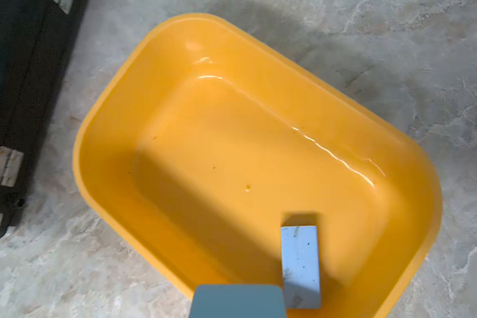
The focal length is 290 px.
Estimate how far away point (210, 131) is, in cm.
27.0
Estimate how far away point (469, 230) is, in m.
0.230
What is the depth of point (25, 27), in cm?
25.4
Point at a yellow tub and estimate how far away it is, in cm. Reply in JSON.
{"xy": [224, 149], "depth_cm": 26.5}
